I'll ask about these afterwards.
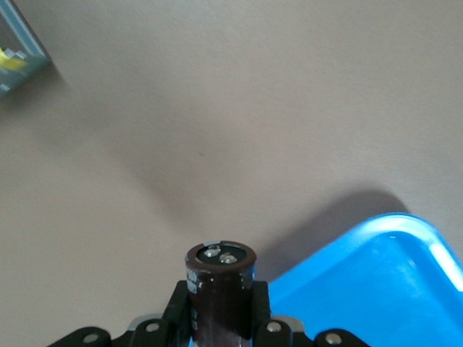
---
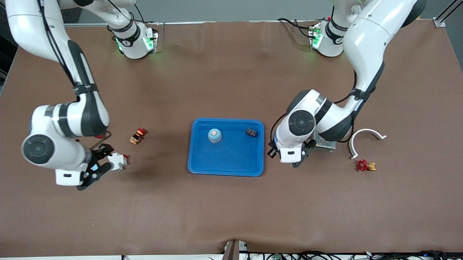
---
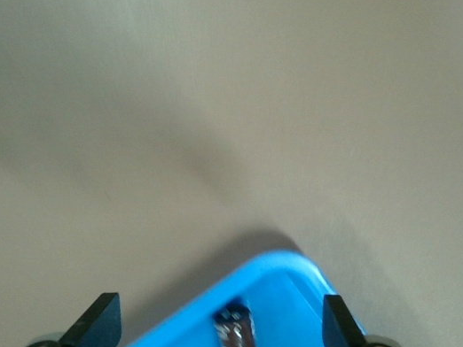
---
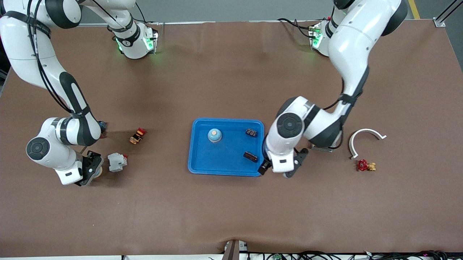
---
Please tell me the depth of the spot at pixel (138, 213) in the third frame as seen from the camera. 27.0 centimetres
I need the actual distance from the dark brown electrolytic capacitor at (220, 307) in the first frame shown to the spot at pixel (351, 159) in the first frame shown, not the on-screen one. 15.5 centimetres
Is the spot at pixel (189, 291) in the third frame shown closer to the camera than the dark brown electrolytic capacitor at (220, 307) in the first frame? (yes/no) no
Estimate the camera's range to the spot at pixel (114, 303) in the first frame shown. 28.8 centimetres
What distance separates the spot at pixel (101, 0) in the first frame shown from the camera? 24.2 centimetres
